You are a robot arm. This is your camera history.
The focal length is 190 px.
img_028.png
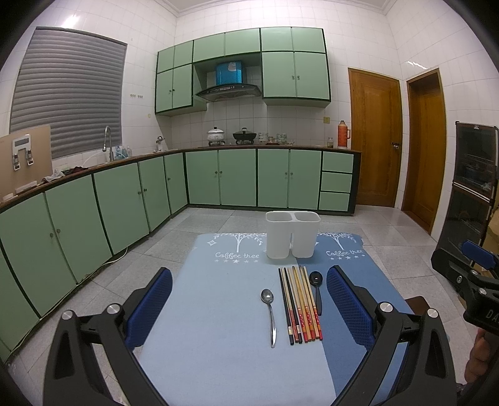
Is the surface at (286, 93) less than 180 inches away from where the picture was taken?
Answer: Yes.
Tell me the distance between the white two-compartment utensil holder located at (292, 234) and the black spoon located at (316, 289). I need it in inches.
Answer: 6.8 inches.
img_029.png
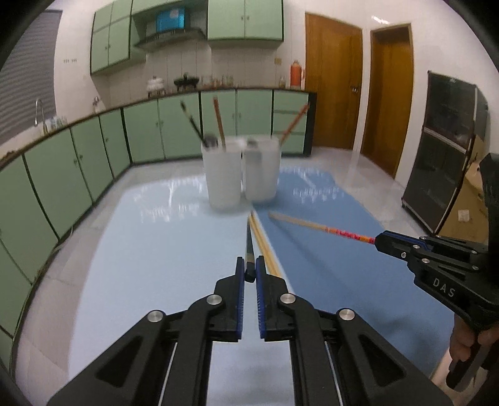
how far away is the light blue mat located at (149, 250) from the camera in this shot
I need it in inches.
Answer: 11.2 inches.
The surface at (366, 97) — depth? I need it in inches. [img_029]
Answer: 76.7 inches.
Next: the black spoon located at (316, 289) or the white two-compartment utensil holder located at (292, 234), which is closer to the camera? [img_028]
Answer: The black spoon.
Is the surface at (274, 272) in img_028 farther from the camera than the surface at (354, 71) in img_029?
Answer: No.
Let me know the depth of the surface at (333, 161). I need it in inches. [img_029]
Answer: 80.8 inches.
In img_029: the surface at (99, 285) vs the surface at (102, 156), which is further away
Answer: The surface at (102, 156).
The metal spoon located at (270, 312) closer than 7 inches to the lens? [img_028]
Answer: No.
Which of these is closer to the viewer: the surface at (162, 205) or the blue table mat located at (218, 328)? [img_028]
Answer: The blue table mat located at (218, 328).
